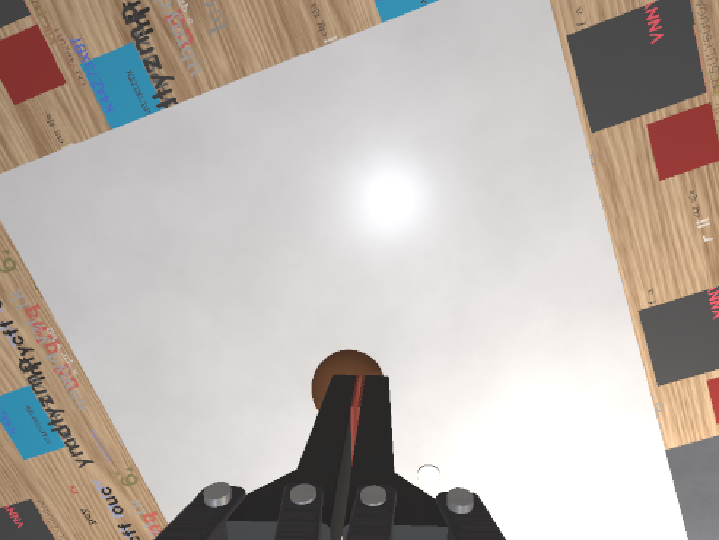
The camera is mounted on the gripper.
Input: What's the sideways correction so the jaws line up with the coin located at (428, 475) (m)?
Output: right 0.035 meters
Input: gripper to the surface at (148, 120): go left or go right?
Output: left
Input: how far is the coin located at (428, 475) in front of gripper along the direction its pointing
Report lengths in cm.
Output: 25.7 centimeters
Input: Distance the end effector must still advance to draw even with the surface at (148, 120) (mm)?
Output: 256 millimeters
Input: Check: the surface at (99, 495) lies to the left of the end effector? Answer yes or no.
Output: yes
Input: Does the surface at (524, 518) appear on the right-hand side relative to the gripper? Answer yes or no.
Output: yes
